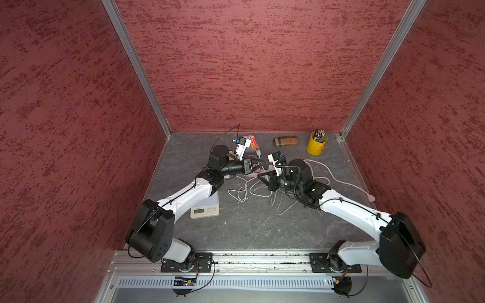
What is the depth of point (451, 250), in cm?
60.5
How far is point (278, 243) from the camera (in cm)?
80.8
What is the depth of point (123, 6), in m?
0.73
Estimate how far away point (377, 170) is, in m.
0.95
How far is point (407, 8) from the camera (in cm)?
73.9
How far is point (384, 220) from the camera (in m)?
0.45
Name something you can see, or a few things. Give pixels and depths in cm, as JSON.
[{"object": "yellow pen holder cup", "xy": [318, 138], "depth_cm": 99.9}, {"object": "plaid pencil case", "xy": [282, 141], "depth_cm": 114.8}]
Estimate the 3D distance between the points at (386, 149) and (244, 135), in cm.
77.0
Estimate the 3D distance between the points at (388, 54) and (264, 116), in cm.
67.6
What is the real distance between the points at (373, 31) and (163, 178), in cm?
124.8
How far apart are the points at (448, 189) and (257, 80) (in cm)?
87.5
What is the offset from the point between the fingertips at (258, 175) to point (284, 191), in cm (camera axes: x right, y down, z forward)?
10.1, 5.1, -6.1
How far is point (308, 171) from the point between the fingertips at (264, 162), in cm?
19.6
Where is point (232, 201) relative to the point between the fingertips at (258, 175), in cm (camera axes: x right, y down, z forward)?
-12.4, 15.1, 14.5
